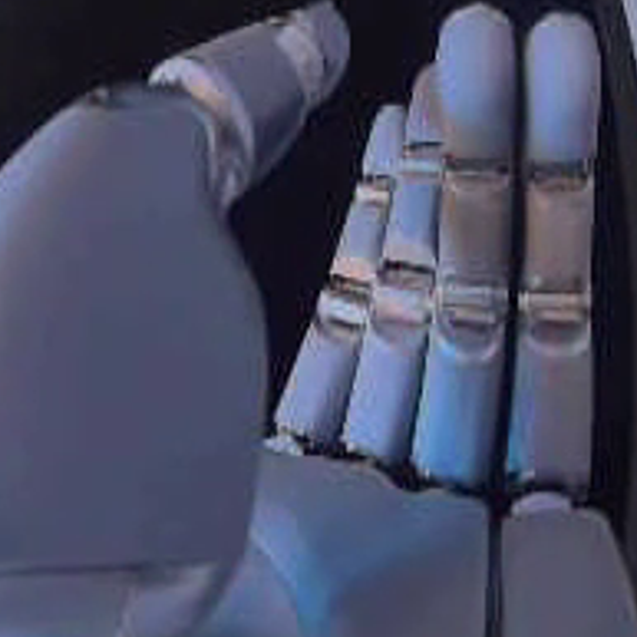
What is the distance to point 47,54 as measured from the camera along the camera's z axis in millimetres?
836

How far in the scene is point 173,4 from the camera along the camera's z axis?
31.19 inches

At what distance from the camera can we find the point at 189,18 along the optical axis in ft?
2.55

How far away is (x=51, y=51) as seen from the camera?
0.84 metres

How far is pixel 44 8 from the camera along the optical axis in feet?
2.88
